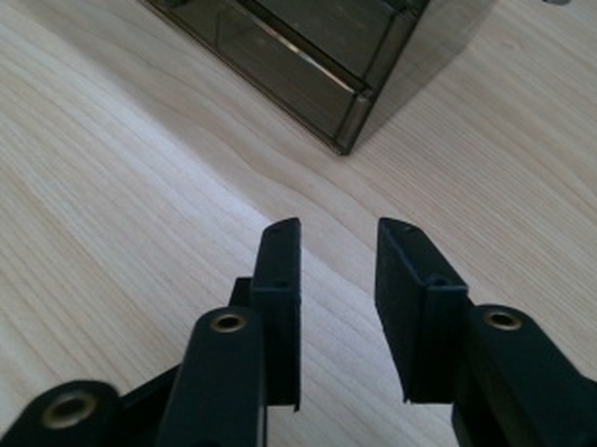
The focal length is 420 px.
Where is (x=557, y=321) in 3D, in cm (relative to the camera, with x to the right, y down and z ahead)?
(10.8, 4.1, 17.4)

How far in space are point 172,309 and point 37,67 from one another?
12.0 cm

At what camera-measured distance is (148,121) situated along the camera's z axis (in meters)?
0.174

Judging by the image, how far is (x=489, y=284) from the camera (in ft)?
0.573

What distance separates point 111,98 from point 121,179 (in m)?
0.041

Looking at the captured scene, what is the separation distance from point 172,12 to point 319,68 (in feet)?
0.285

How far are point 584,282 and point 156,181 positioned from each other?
189 millimetres

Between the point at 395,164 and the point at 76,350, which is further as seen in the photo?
the point at 395,164

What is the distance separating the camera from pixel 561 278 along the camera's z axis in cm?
18.5

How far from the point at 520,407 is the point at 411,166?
15.5cm

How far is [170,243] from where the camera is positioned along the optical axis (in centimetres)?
15.1

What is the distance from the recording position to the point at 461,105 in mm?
225

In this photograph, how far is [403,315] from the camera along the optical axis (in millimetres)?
81

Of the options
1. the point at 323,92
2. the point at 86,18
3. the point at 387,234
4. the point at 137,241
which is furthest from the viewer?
the point at 86,18

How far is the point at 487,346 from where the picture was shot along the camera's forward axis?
0.202 ft

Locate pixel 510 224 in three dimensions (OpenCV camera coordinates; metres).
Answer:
(0.098, 0.000, 0.193)

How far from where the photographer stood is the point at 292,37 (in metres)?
0.165

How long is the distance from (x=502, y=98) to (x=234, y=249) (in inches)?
7.10

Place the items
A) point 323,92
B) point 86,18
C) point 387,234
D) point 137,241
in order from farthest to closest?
point 86,18
point 323,92
point 137,241
point 387,234

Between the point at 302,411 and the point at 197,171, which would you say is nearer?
the point at 302,411

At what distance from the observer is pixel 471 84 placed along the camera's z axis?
0.775 feet

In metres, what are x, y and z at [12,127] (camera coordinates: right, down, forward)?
(-0.108, -0.036, 0.159)

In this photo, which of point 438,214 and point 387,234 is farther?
point 438,214
